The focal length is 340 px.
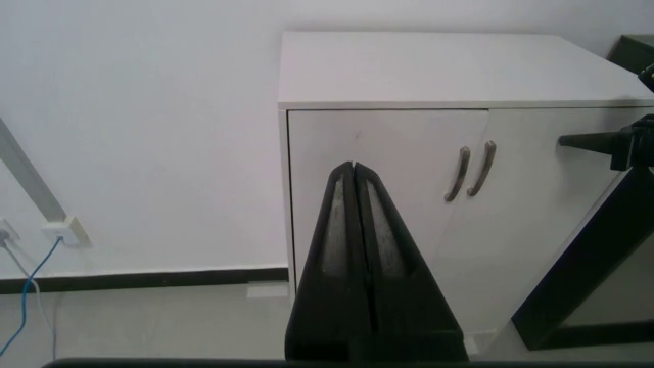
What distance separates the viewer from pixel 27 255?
0.864 m

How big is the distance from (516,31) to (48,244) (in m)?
1.151

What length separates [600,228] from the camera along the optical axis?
0.646 meters

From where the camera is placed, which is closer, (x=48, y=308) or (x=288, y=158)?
(x=288, y=158)

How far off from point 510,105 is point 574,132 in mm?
112

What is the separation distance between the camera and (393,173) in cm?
43.1

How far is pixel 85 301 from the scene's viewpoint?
955 mm

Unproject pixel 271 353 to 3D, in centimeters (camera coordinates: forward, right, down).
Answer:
(87.0, -14.1, 42.6)

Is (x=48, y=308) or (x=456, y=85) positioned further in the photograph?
(x=48, y=308)

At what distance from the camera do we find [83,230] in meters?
0.823

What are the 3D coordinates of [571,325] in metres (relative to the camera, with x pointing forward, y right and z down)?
(0.799, 0.588, 0.327)

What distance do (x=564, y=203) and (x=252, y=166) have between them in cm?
57.3

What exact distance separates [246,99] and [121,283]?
2.281ft

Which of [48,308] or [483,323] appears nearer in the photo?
[483,323]

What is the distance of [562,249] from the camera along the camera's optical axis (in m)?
0.587

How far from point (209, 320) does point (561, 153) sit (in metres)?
0.897

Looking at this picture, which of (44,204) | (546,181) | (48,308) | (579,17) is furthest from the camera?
(48,308)

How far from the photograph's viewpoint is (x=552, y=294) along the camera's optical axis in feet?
2.574

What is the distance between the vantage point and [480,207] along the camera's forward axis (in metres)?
0.495

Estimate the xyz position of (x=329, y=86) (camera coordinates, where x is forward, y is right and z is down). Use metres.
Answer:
(0.384, 0.004, -0.117)

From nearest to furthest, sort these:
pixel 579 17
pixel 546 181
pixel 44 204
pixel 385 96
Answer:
pixel 385 96 → pixel 546 181 → pixel 579 17 → pixel 44 204

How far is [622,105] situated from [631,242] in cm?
32.9

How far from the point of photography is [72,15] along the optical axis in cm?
52.4
